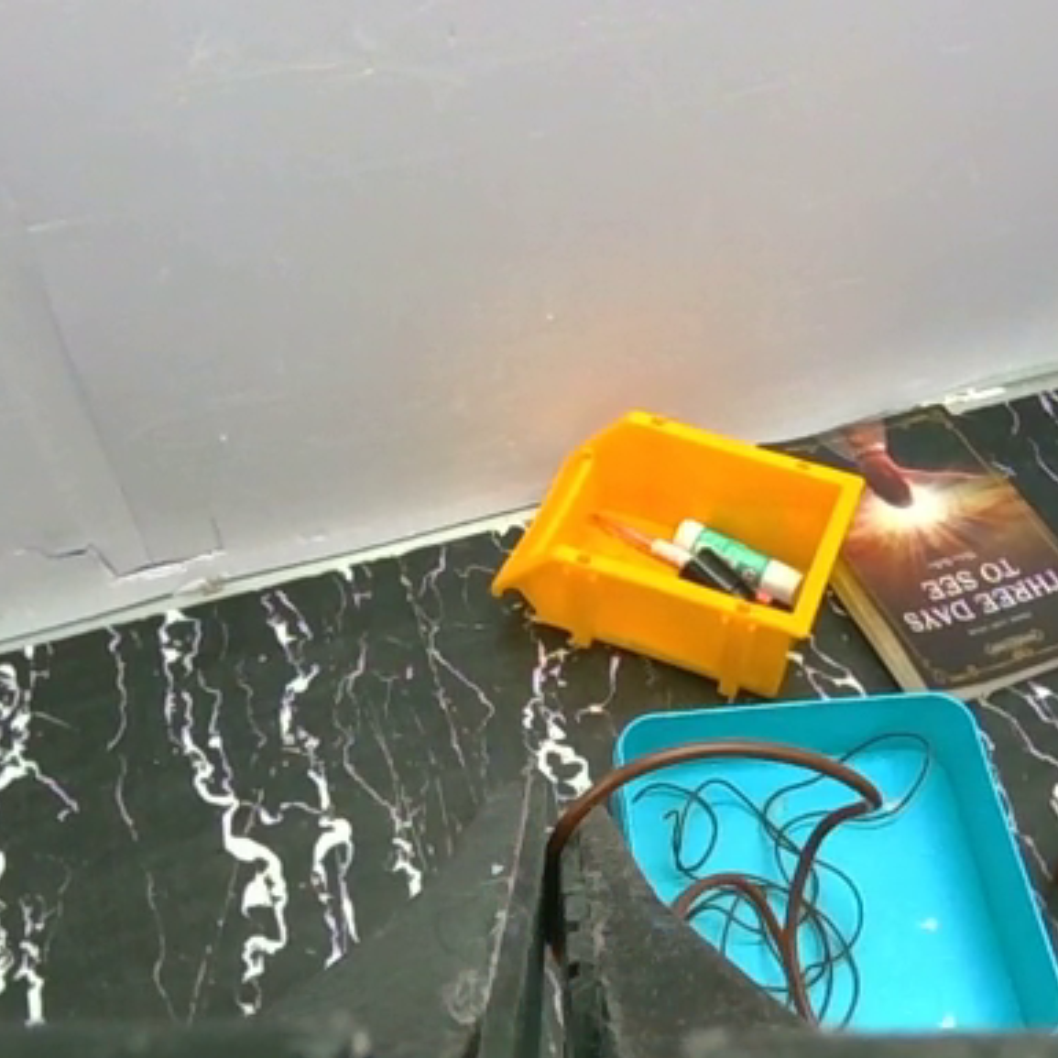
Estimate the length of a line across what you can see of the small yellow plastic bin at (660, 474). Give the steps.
Real size ≈ 13.2 cm
Edge pixels: (639, 650), (712, 434)
Apparent size = sqrt((712 - 639)^2 + (650 - 434)^2) = 228 px
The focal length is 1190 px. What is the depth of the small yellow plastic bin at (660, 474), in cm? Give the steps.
Depth = focal length * real size / apparent size = 1190 * 13.2 / 228 = 68.9 cm
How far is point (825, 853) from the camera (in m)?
0.613
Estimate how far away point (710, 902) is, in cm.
59.8
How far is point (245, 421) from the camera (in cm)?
65.9
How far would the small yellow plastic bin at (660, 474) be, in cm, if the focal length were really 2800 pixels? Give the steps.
Depth = focal length * real size / apparent size = 2800 * 13.2 / 228 = 162.1 cm
